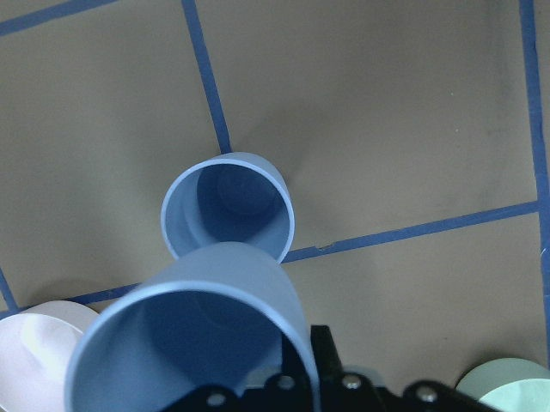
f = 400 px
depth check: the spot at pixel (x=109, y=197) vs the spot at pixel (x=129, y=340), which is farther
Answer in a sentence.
In this photo, of the spot at pixel (x=109, y=197) and the spot at pixel (x=129, y=340), the more distant one is the spot at pixel (x=109, y=197).

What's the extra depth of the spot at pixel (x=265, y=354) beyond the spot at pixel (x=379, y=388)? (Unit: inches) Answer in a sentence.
How much farther the spot at pixel (x=265, y=354) is than the spot at pixel (x=379, y=388) from the camera: 3.5 in.

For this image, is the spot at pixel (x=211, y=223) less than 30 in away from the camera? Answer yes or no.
Yes.

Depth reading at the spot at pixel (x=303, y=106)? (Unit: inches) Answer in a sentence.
From where the picture was taken, the spot at pixel (x=303, y=106) is about 12.4 in away.

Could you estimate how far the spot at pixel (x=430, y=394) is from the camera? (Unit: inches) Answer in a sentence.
From the lens, the spot at pixel (x=430, y=394) is about 4.1 in away.

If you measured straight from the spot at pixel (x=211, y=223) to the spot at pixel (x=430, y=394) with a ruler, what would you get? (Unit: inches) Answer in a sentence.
The actual distance between the spot at pixel (x=211, y=223) and the spot at pixel (x=430, y=394) is close to 8.8 in.

